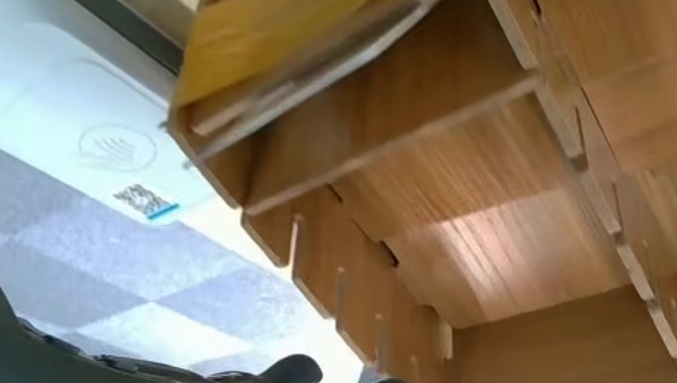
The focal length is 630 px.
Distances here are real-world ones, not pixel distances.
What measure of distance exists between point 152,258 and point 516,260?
5.748 ft

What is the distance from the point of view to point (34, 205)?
1685 mm

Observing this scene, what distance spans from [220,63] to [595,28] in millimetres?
98

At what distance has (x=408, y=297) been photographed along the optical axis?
0.248 metres

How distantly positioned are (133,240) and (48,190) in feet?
0.872

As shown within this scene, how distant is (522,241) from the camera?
0.719 ft

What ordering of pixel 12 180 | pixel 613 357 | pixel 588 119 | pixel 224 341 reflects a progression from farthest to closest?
pixel 224 341, pixel 12 180, pixel 613 357, pixel 588 119

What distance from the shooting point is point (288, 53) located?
161 millimetres

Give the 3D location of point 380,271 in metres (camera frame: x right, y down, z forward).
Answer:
(0.016, 0.030, 0.238)

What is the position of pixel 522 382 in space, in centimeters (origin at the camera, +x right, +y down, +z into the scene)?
(6.9, 7.1, 22.4)

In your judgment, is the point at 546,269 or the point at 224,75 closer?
the point at 224,75

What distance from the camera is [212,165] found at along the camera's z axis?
18.5 cm

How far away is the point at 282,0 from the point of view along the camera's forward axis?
0.584 ft

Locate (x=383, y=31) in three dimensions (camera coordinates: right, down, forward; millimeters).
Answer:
(10, -34, 139)

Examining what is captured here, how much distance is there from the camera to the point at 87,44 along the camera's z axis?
0.208 metres

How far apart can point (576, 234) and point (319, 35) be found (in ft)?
0.378

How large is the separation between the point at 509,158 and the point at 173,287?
76.14 inches

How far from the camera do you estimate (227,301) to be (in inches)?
81.64

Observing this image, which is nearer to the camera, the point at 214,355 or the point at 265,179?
the point at 265,179

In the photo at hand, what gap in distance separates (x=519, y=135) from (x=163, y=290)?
1983 mm

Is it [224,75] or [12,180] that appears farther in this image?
[12,180]

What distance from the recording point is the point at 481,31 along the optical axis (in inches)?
6.18

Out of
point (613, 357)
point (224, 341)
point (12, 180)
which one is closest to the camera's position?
point (613, 357)
